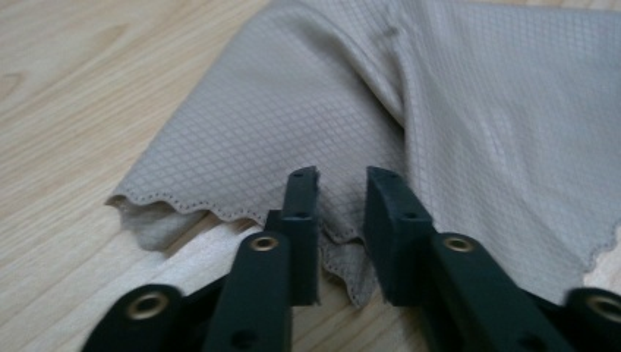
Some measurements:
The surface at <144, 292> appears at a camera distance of 6 cm.
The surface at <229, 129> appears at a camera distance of 10 cm.
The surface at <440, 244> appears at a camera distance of 7 cm.
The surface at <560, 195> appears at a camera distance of 10 cm.
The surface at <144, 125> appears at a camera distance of 13 cm.
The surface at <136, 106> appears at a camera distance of 13 cm.
